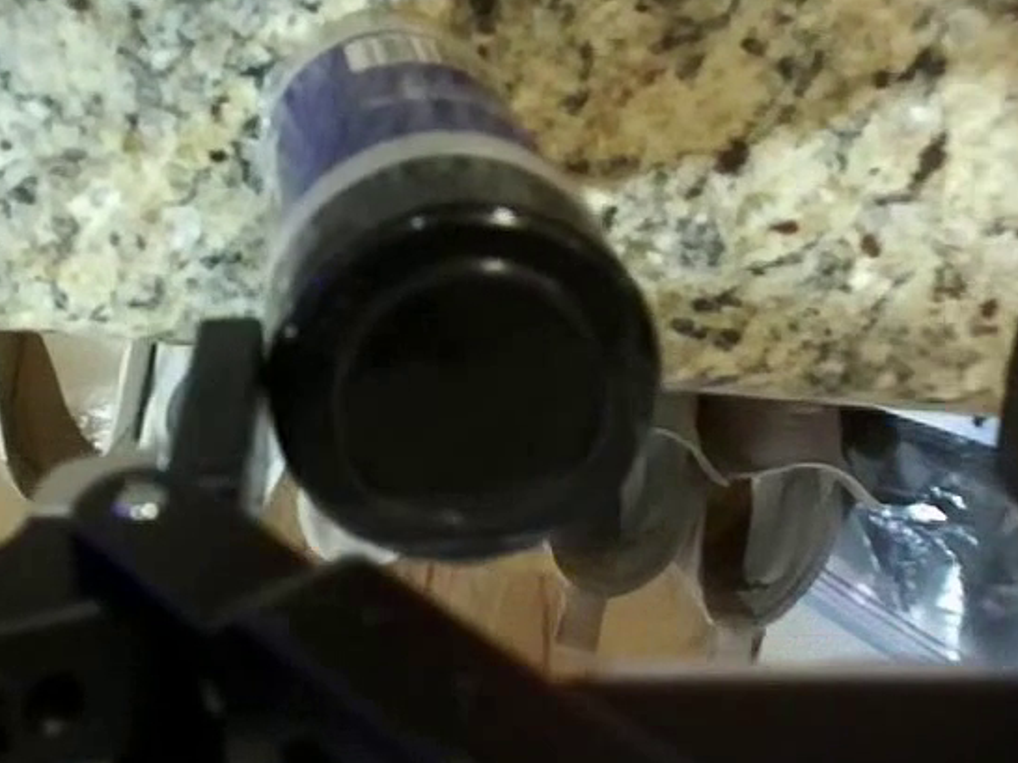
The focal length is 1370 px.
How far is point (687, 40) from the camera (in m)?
0.252
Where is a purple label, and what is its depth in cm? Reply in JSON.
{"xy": [383, 90], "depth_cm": 19.4}
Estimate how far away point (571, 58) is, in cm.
25.2
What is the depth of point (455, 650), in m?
0.090
